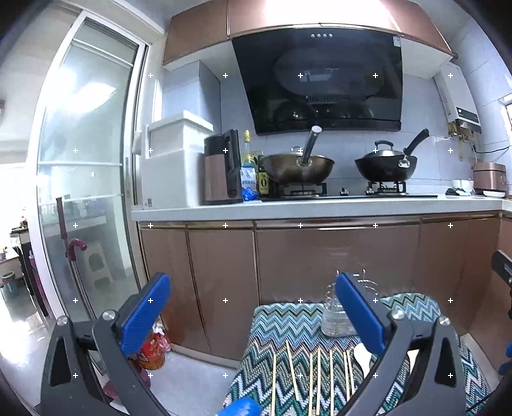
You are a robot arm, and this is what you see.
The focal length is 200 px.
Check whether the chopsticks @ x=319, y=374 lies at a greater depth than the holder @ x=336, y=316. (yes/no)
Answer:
no
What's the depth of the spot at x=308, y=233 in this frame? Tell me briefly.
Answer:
Roughly 22.7 inches from the viewpoint.
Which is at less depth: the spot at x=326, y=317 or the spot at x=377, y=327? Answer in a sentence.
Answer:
That's the spot at x=377, y=327.
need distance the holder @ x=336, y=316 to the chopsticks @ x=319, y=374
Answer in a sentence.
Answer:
The distance is about 6.1 inches.
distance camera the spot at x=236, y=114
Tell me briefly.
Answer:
Roughly 45.6 inches.
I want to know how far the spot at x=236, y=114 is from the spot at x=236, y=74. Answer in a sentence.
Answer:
My estimate is 12.1 inches.
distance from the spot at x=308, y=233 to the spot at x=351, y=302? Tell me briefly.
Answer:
Just about 19.7 inches.
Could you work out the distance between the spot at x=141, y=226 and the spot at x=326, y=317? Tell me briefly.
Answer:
Around 30.8 inches.
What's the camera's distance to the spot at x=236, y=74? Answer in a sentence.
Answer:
Its depth is about 42.4 inches.
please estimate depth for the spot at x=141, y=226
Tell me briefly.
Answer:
Close to 29.9 inches.
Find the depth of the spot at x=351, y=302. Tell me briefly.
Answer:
Roughly 3.5 inches.
